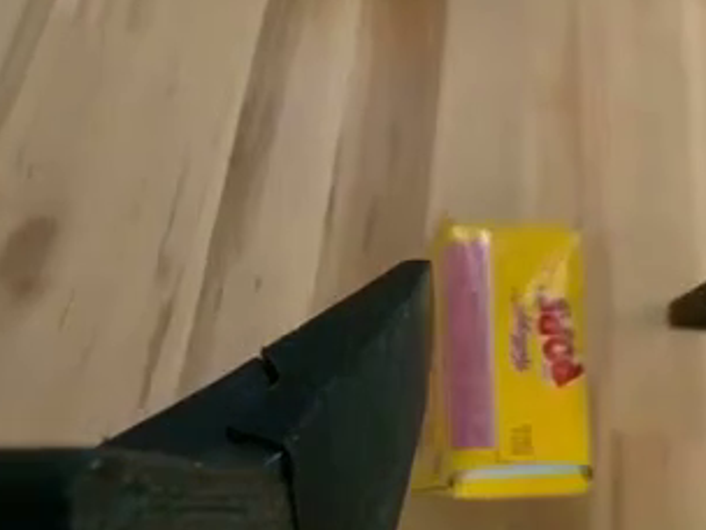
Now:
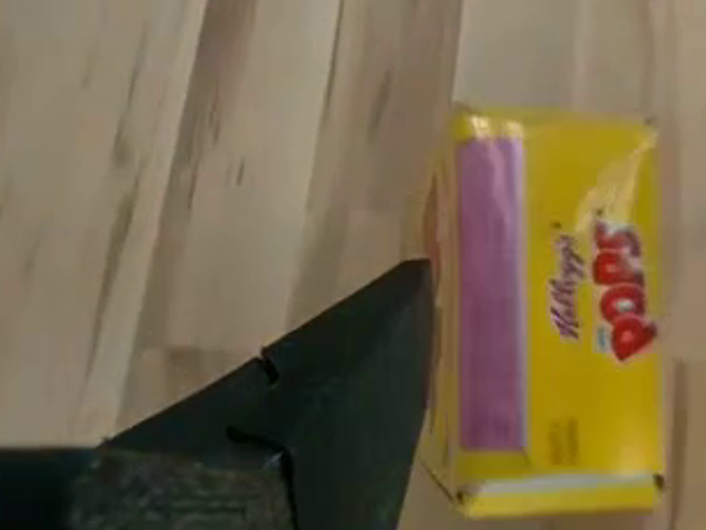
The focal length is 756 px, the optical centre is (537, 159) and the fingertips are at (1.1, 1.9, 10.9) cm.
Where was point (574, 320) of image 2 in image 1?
[526, 358]
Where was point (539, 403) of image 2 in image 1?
[504, 415]
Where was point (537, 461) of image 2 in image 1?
[504, 454]
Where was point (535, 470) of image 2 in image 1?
[503, 460]
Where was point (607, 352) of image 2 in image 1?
[549, 380]
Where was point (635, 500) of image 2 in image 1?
[573, 487]
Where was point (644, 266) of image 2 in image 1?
[572, 324]
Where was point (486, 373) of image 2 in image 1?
[467, 397]
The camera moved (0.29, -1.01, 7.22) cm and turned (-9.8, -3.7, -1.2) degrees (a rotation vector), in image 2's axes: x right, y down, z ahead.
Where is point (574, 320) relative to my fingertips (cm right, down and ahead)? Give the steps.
Match in image 1: (526, 358)
Lens distortion: small
Corrected for the turn = (526, 358) rotated by (9.8, 3.7, 1.2) degrees = (572, 225)
Shift in y = 225 - 320 = -95 px
Pixels from centre = 225 - 159 = 66 px
Depth = (focal length * move down - pixels from centre * move ahead) / shift = (756 * (-1.01) - 66 * 7.22) / (-95) = (-763.56 - 476.52) / (-95) = -1240.08 / (-95) = 13.1 cm
Right of the camera = (x - centre x) * depth / focal length = (574 - 537) * 13.1 / 756 = 0.6 cm
Down from the camera = (y - centre y) * depth / focal length = (320 - 159) * 13.1 / 756 = 2.8 cm
Offset = (right, down, depth) - fingertips = (0.6, 2.8, 13.1) - (1.1, 1.9, 10.9) = (-0.5, 0.9, 2.2) cm
Would the fingertips close on that exact spot? no
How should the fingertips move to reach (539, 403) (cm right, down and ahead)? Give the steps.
Match in image 1: (504, 415)
Lens distortion: small
Corrected for the turn = (504, 415) rotated by (9.8, 3.7, 1.2) degrees = (550, 277)
Shift in y = 277 - 403 = -126 px
Pixels from centre = 277 - 159 = 118 px
Depth = (focal length * move down - pixels from centre * move ahead) / shift = (756 * (-1.01) - 118 * 7.22) / (-126) = (-763.56 - 851.96) / (-126) = -1615.52 / (-126) = 12.8 cm
Right of the camera = (x - centre x) * depth / focal length = (539 - 537) * 12.8 / 756 = 0.0 cm
Down from the camera = (y - centre y) * depth / focal length = (403 - 159) * 12.8 / 756 = 4.1 cm
Offset = (right, down, depth) - fingertips = (0.0, 4.1, 12.8) - (1.1, 1.9, 10.9) = (-1.1, 2.2, 1.9) cm
Would the fingertips close on that exact spot? no
